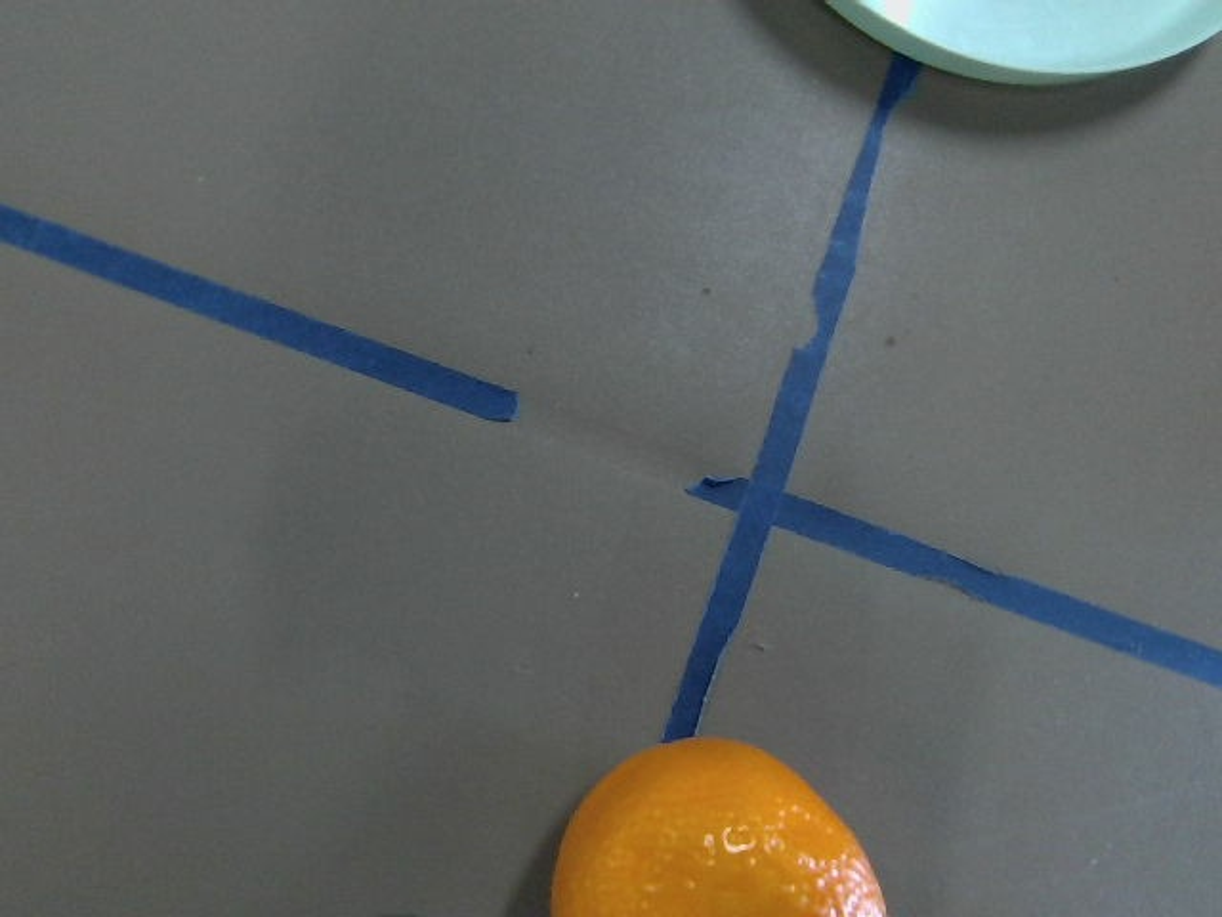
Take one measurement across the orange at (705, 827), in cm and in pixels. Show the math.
True span ≈ 6.4 cm
Edges: (568, 827), (846, 827)
Span in pixels = 846 - 568 = 278 px
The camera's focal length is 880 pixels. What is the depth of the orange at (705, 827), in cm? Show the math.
Depth = focal length * true span / span in pixels = 880 * 6.4 / 278 = 20.3 cm
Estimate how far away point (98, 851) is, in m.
0.218
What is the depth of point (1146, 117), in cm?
27.2
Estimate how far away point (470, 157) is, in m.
0.252
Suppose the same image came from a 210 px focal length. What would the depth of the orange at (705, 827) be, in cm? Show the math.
Depth = focal length * true span / span in pixels = 210 * 6.4 / 278 = 4.8 cm
